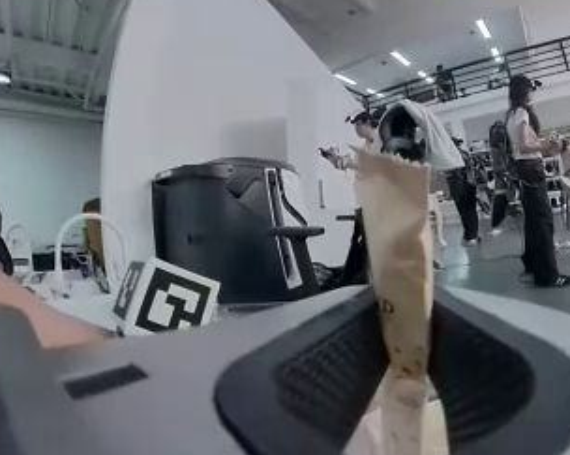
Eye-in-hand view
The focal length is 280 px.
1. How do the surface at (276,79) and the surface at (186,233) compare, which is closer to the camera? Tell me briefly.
Going with the surface at (186,233).
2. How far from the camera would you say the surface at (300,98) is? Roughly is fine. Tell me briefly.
8 feet or so.
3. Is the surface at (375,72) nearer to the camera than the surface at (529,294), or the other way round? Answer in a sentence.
The surface at (529,294) is nearer the lens.
